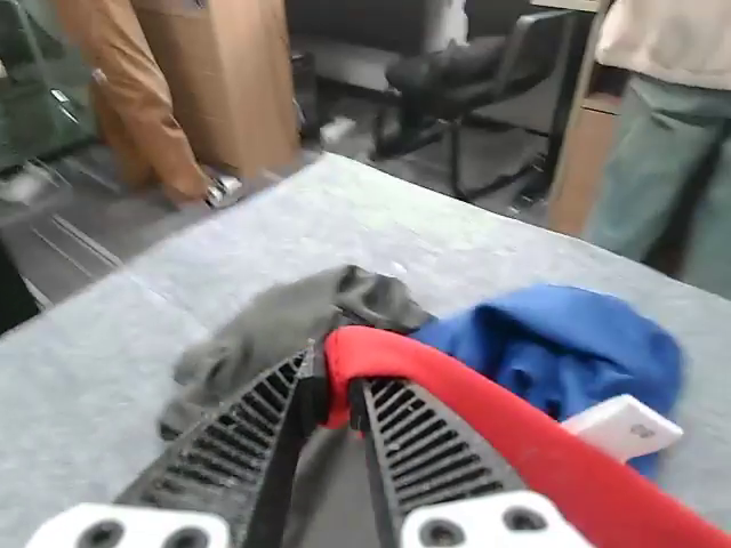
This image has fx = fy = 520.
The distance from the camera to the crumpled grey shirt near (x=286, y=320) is 37.4 cm.
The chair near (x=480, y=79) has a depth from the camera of 165.0 cm.
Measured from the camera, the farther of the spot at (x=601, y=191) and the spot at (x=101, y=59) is the spot at (x=101, y=59).
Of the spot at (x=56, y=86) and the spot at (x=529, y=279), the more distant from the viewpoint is the spot at (x=56, y=86).
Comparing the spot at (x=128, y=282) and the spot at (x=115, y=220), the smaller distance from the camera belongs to the spot at (x=128, y=282).
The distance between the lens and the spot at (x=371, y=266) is 48.3 cm.
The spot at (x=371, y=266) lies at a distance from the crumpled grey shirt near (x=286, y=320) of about 13.3 cm.
